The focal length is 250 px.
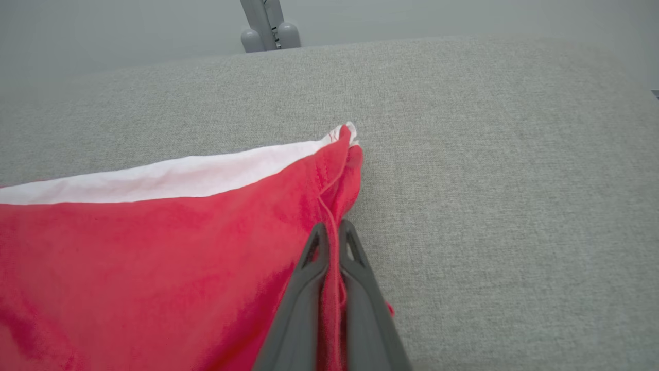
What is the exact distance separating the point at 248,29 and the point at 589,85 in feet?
1.706

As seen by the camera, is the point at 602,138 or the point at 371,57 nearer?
the point at 602,138

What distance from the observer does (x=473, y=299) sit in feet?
0.425

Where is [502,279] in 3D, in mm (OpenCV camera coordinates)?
(91, 39, 133)

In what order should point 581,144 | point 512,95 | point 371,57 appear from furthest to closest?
point 371,57, point 512,95, point 581,144

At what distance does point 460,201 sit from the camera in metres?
0.154

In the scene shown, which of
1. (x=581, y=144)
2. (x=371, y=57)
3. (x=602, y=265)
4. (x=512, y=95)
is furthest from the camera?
(x=371, y=57)

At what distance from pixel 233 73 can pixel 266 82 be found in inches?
1.52

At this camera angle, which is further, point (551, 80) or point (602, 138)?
point (551, 80)

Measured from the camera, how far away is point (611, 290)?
12.6 cm

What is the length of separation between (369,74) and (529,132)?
12.8cm

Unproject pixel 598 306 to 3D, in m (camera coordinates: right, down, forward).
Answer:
(0.138, 0.052, 0.123)

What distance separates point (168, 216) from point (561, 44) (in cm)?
35.3

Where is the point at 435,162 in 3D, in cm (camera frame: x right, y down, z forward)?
(7.0, -2.8, 16.8)

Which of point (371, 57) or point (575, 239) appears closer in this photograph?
point (575, 239)

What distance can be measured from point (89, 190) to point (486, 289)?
23.7 centimetres

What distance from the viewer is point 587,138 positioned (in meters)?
0.170

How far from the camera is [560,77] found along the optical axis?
20.0 cm

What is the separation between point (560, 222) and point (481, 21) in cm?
48.2

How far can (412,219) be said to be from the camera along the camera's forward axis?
0.494 ft

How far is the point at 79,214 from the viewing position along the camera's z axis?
0.469 feet

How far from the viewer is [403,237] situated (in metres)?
0.146

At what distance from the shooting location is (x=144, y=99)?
0.226 m
